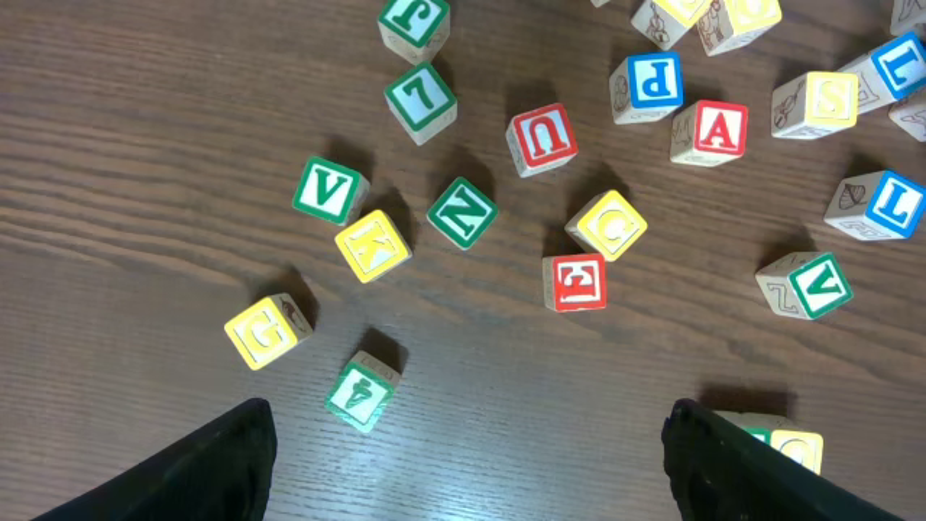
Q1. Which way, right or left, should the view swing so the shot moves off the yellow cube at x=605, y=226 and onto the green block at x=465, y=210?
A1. Left

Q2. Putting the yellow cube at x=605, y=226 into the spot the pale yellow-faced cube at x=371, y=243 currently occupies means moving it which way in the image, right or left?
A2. Left

